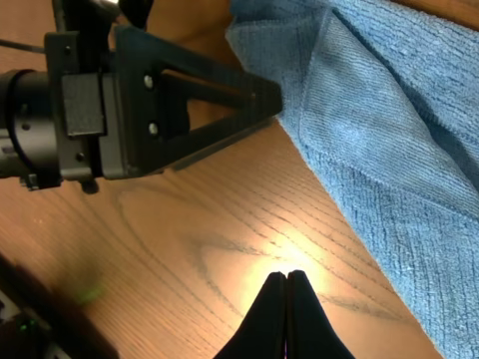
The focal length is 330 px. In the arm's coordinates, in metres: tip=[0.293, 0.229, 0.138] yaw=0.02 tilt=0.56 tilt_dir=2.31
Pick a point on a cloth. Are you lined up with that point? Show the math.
Cloth: at (443, 123)
Spot straight below the gripper: (360, 228)
Gap right in the picture ≈ 0.049 m
Gap up in the picture ≈ 0.068 m
Picture right, in the arm's axes = (cos(yaw), sin(yaw)) = (cos(0.02), sin(0.02)) = (1.000, 0.020)
Picture up, in the arm's axes = (-sin(yaw), cos(yaw)) = (-0.020, 1.000)
Move = gap right × picture right + gap up × picture up = 0.049 × (1.000, 0.020) + 0.068 × (-0.020, 1.000) = (0.048, 0.069) m
Target = tip + move = (0.293, 0.229) + (0.048, 0.069) = (0.341, 0.298) m
Length of the move = √(0.048² + 0.069²) = 0.084 m
Lined up (within 0.02 m)? 0.084 ≥ 0.02, so no
